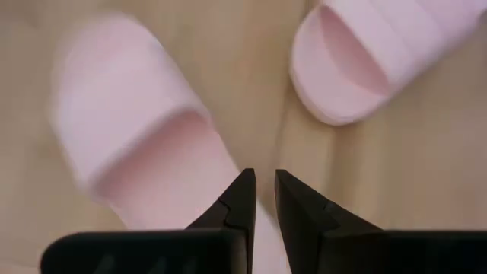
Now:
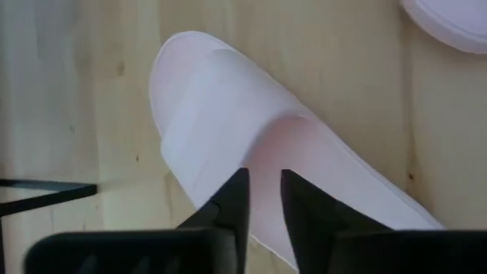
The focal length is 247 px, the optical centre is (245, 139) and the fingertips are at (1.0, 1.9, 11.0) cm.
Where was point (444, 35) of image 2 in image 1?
[311, 107]
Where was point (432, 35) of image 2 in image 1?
[304, 104]
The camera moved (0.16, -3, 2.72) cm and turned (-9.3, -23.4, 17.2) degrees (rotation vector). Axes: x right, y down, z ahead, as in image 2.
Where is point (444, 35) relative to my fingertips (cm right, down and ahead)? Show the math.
Match in image 1: (311, 107)
Lens distortion: small, but the point shifts too little to triangulate reliably
Estimated depth ≈ 13.5 cm
Right of the camera ≈ 11.1 cm
Down from the camera ≈ -5.8 cm
Offset = (right, down, depth) − fingertips = (11.1, -5.8, 13.5) − (1.0, 1.9, 11.0) = (10.1, -7.7, 2.5) cm
Between the fingers? no
